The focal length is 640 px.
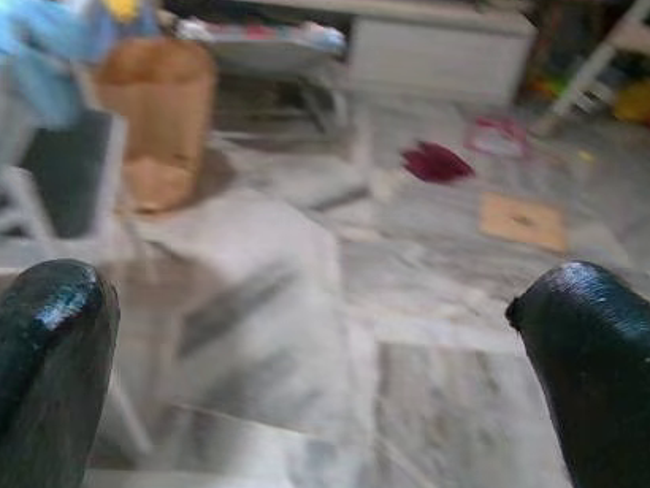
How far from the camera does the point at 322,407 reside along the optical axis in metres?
1.107

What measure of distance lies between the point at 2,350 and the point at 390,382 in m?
1.148

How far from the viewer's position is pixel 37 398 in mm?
64

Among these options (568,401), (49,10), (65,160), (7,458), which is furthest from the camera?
(65,160)

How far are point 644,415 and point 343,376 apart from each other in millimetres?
1122

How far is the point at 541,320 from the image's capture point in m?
0.100

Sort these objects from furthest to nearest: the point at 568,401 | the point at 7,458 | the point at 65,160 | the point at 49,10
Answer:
the point at 65,160, the point at 49,10, the point at 568,401, the point at 7,458

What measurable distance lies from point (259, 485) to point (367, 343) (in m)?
0.381

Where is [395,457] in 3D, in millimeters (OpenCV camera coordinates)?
(113, 346, 1047)

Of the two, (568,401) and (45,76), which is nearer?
(568,401)

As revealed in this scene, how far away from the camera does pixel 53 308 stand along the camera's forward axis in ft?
0.254

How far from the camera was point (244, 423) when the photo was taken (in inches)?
41.45

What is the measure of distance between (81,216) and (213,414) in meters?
0.433

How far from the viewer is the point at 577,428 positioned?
0.290 feet

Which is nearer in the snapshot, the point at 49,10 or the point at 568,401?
the point at 568,401

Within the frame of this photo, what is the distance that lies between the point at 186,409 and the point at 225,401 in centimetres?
6.9

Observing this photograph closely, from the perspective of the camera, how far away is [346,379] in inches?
45.92

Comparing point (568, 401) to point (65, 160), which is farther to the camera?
point (65, 160)

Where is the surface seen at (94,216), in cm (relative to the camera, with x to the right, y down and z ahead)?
(-29.4, -3.5, 80.0)

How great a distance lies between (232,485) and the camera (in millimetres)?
957

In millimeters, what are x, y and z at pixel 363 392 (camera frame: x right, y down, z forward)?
(68, 264, 1148)

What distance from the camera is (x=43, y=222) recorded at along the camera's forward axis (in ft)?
2.311

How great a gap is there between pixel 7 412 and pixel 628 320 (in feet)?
0.239
